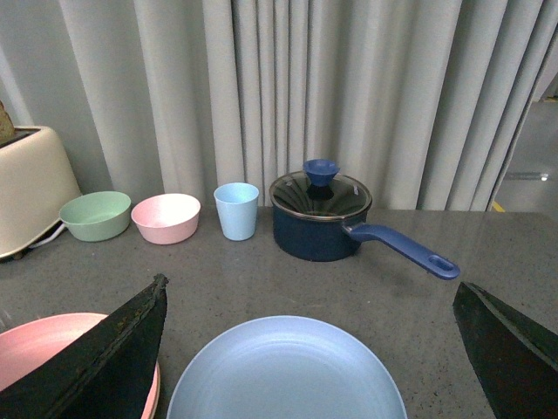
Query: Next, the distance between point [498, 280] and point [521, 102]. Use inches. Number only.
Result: 11.8
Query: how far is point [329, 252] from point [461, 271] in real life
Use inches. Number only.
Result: 8.4
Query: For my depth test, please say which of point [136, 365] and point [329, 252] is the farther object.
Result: point [329, 252]
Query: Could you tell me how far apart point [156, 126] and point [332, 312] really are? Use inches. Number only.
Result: 17.0
